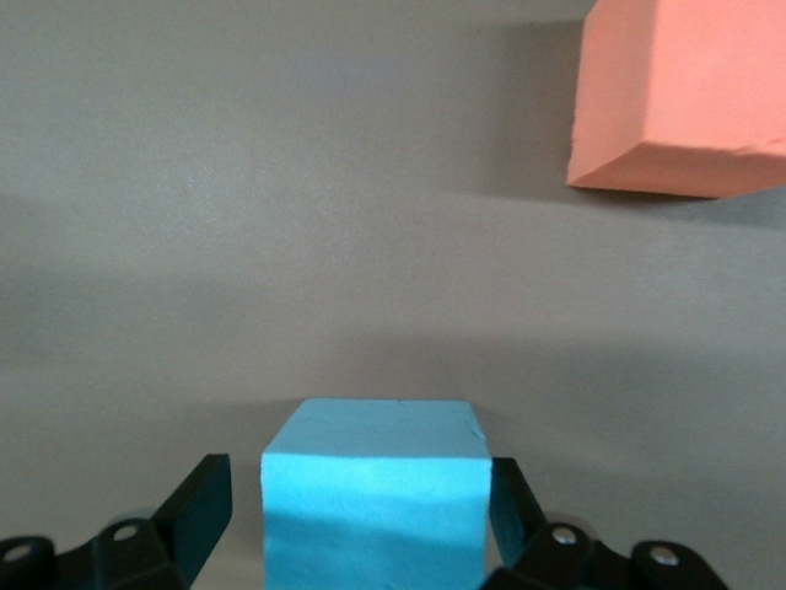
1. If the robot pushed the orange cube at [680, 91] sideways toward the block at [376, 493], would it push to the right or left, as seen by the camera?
left
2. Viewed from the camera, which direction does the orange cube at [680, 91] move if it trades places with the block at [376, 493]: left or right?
left
